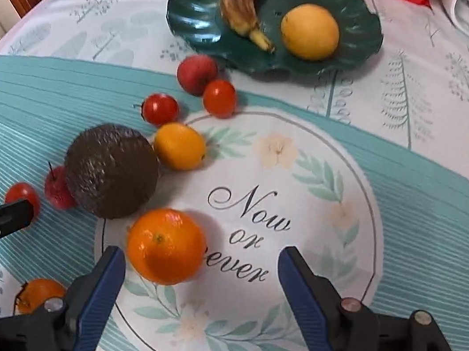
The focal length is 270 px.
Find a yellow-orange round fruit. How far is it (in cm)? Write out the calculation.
Location: (164, 242)
Edge pixels: (127, 237), (203, 255)
Span in the image = √((203 − 127)² + (255 − 237)²) = 78 px
Real span ≈ 4.4 cm
Depth = focal length × real span ÷ span in the image = 270 × 4.4 ÷ 78 = 15.2 cm
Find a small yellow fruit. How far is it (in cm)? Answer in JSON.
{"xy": [309, 29], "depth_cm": 18.9}
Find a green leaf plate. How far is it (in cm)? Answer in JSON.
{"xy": [194, 17], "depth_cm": 26.2}
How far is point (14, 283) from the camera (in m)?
0.174
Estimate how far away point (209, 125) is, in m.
0.211
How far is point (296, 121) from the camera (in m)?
0.203
